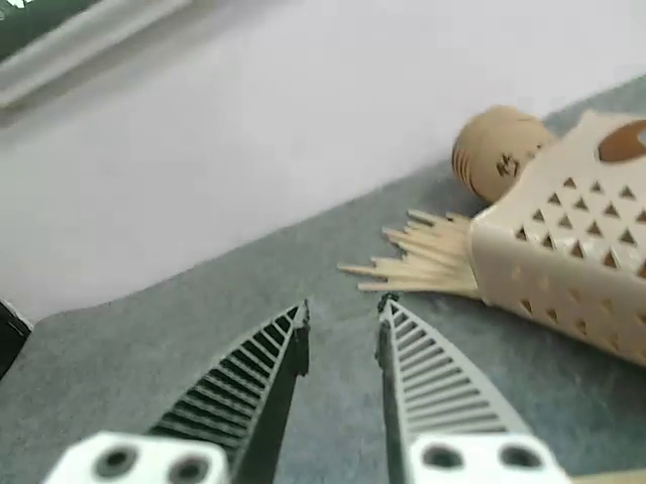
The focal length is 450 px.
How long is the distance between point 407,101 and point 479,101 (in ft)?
0.24

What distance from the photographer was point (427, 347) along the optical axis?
107 millimetres

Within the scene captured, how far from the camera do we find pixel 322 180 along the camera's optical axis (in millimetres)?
507

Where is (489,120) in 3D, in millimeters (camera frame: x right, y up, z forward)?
(133, 97, 366)

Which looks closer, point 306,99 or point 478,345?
point 478,345

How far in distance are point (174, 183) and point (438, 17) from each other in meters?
0.32

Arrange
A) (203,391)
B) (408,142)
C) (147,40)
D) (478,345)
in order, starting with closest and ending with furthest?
(203,391), (478,345), (147,40), (408,142)

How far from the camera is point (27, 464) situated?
400 mm

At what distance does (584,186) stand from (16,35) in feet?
1.55

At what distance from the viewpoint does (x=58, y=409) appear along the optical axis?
44.5 cm

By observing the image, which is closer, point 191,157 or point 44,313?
point 191,157

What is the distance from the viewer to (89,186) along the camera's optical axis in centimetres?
50.5

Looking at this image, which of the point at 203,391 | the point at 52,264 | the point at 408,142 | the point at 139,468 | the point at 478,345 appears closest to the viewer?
the point at 139,468

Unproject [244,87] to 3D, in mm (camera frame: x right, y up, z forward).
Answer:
(-77, 153, 451)

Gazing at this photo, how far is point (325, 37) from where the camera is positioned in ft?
1.41

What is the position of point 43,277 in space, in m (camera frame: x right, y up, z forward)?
(-0.349, -0.045, 0.573)

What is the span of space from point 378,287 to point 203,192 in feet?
0.80

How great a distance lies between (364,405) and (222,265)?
280mm

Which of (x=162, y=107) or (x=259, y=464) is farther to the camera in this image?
(x=162, y=107)

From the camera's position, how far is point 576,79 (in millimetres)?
456

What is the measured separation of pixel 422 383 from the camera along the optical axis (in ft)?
0.31

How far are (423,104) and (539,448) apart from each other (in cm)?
43.3

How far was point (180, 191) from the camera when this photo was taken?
51.1cm
